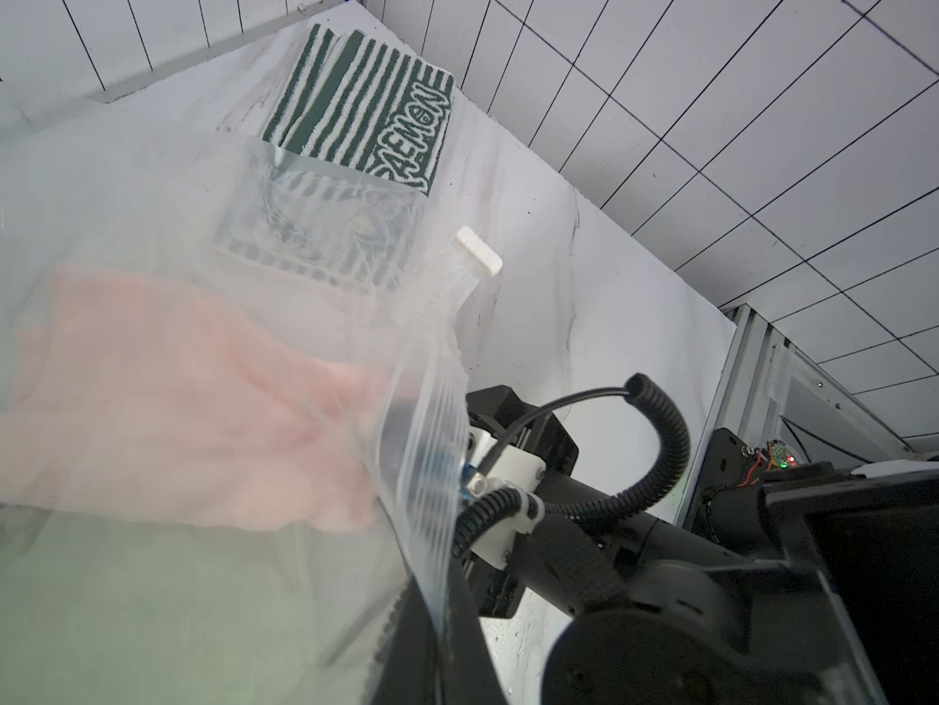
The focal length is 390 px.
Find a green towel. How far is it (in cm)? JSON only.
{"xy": [361, 113], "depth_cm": 46.0}
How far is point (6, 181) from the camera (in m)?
0.339
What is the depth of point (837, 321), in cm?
48.4
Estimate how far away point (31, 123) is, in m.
0.366
